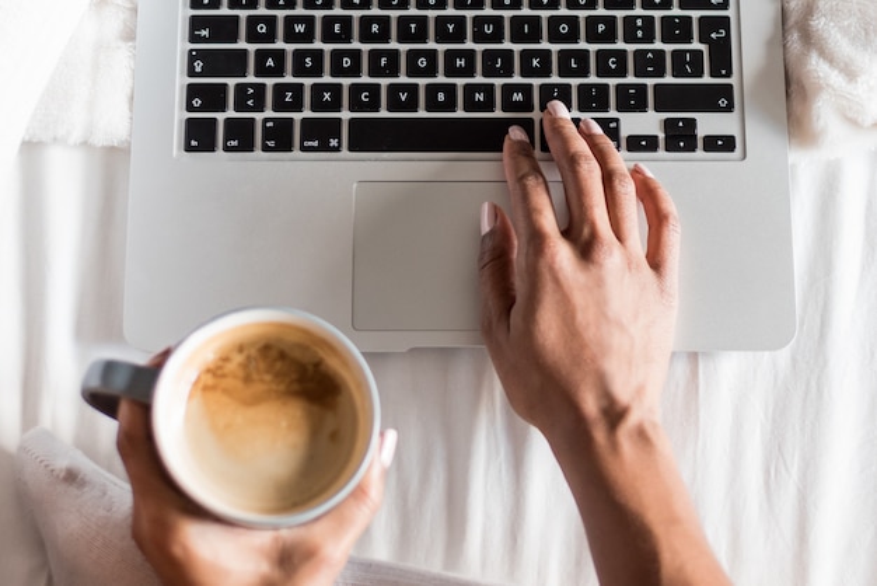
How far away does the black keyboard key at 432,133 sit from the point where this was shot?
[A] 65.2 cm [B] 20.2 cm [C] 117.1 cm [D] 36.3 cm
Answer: A
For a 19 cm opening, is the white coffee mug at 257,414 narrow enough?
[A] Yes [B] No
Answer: A
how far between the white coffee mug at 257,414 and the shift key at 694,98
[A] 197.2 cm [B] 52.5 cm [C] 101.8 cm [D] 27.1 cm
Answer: D
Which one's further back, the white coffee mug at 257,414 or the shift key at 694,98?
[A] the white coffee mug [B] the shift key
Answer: B
